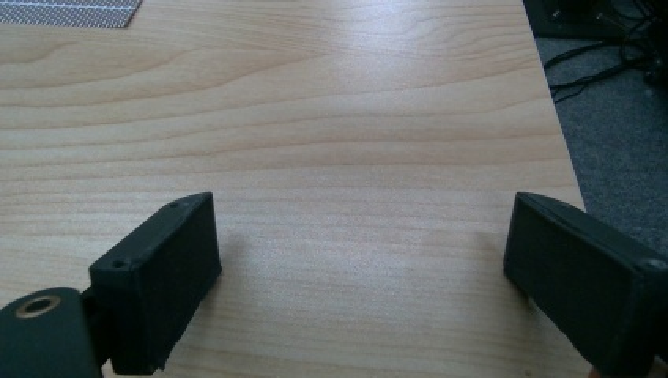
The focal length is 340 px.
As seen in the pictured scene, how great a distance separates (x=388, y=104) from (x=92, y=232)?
0.357ft

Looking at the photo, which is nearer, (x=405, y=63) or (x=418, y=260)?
(x=418, y=260)

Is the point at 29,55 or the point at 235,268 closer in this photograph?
the point at 235,268

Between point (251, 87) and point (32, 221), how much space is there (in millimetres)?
85

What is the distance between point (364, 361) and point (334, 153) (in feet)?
0.214

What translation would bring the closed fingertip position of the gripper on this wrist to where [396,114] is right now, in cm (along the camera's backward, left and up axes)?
(-1.5, -1.5, 3.4)

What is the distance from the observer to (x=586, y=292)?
6.4 cm

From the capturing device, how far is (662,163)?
0.950 metres

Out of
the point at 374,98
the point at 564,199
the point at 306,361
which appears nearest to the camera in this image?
the point at 306,361

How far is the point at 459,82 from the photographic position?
13.5cm

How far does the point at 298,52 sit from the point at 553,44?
1.376 meters

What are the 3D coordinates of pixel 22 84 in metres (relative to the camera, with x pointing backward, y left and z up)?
(-0.134, 0.123, 0.041)

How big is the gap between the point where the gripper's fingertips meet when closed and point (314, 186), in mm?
17

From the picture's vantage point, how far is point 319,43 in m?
0.145

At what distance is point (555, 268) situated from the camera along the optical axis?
0.234ft

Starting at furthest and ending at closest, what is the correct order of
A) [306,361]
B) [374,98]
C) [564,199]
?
1. [374,98]
2. [564,199]
3. [306,361]

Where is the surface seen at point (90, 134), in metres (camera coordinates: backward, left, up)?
(-0.123, 0.088, 0.020)

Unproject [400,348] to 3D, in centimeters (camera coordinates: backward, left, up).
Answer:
(-9.0, -1.8, -4.3)

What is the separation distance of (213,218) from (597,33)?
1.562 metres

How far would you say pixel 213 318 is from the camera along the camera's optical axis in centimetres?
9.4

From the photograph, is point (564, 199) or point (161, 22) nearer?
point (564, 199)

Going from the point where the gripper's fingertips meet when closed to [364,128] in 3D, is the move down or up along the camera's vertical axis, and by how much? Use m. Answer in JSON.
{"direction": "up", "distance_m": 0.028}

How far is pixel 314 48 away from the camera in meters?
0.144

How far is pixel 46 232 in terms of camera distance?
10.6 cm

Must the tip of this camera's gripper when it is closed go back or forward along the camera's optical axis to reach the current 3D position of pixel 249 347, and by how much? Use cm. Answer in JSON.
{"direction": "back", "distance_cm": 2.2}

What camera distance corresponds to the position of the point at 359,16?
15.4 cm
